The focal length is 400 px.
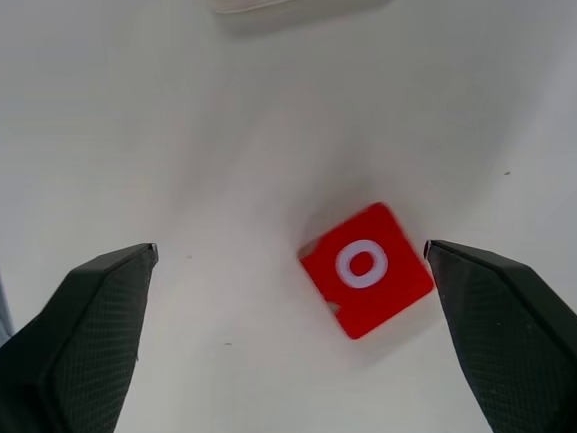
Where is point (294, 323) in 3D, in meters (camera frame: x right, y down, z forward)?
(0.002, 0.036, 0.134)

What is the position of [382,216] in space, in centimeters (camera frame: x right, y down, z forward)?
(3.0, 0.0, 12.9)

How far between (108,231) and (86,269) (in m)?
0.067

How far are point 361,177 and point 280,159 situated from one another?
2.9cm

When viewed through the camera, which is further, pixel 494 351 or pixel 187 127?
pixel 187 127

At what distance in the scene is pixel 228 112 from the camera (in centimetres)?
14.1

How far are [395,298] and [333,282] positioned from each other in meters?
0.020

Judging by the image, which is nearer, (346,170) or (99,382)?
(99,382)

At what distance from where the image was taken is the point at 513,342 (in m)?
0.070

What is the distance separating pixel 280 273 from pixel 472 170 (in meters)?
0.076

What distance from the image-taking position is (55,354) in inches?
2.20

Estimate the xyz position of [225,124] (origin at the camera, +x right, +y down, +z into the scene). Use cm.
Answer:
(-2.2, -3.3, 14.1)

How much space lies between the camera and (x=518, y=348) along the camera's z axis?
6.8cm

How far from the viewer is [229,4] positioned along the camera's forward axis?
13.9 cm

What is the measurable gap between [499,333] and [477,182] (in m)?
0.079

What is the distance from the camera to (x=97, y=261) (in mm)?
86

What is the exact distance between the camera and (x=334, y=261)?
128 millimetres

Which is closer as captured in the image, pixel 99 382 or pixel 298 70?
pixel 99 382

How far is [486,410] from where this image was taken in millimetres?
79

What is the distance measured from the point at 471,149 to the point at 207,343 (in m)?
0.115

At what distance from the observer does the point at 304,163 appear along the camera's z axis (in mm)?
139
